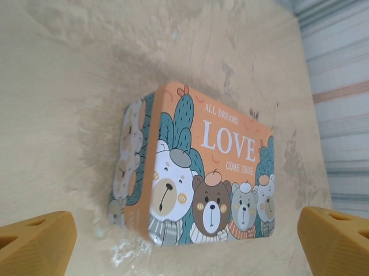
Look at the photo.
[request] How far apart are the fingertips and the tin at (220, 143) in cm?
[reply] Roughly 12.8 cm
